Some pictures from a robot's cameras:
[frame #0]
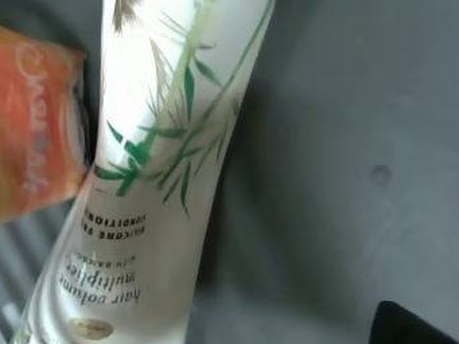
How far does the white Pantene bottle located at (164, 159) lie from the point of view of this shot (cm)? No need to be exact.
12 cm
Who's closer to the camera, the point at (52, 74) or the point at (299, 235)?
the point at (52, 74)
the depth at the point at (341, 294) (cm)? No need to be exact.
16 cm
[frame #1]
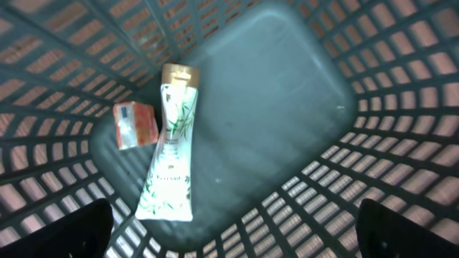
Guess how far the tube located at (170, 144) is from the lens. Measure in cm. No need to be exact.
29 cm
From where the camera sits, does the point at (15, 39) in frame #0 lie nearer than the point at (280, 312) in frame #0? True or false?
true
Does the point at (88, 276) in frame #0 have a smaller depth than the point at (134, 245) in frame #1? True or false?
true
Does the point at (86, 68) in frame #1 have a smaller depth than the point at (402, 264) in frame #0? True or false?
false
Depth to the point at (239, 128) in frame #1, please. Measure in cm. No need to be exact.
35 cm
